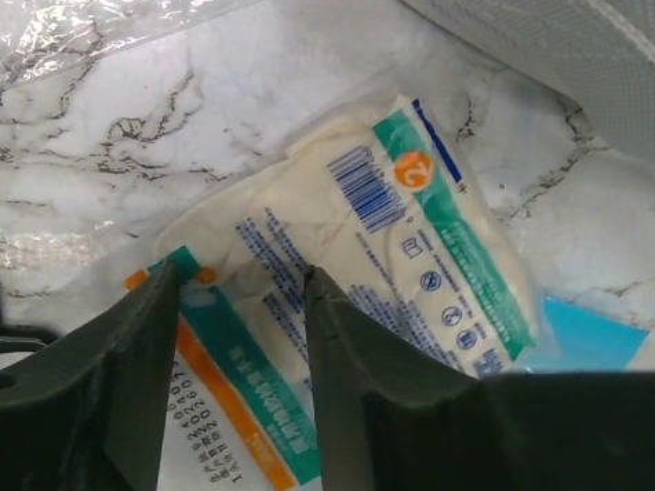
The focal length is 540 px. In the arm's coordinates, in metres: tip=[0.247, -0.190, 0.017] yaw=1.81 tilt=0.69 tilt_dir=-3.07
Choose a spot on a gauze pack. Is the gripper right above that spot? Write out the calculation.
Gauze pack: at (370, 199)
Spot straight below the gripper: (245, 280)
Error right in the picture ≈ 0.033 m
Error up in the picture ≈ 0.023 m
Picture right, in the arm's axes = (cos(yaw), sin(yaw)) = (cos(1.81), sin(1.81)) = (-0.237, 0.972)
Picture up, in the arm's axes = (-sin(yaw), cos(yaw)) = (-0.972, -0.237)
Move = error right * picture right + error up * picture up = 0.033 * (-0.237, 0.972) + 0.023 * (-0.972, -0.237) = (-0.030, 0.027) m
Goal = tip + move = (0.247, -0.190) + (-0.030, 0.027) = (0.217, -0.163) m
Distance to move = sqrt((-0.030)^2 + 0.027^2) = 0.040 m
Lined up (within 0.02 m)? 0.040 >= 0.02, so no
